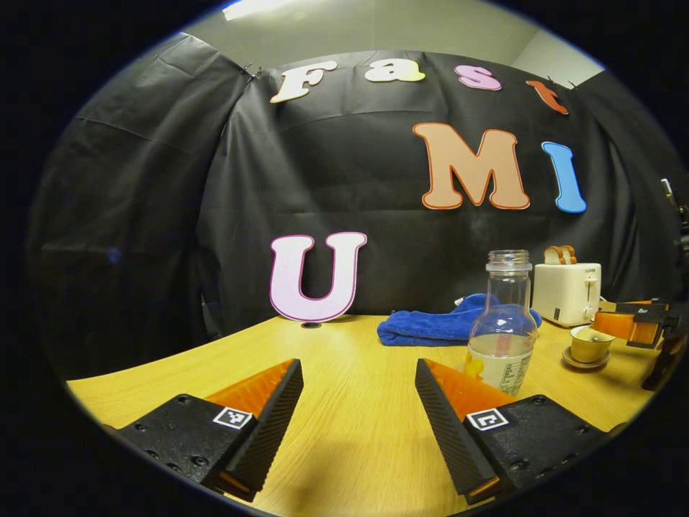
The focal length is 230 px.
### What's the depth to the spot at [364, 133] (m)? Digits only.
0.612

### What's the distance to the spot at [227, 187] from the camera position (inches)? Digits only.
25.7

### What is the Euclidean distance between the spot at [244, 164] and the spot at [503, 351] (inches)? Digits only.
32.5

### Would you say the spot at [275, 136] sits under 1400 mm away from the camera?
yep

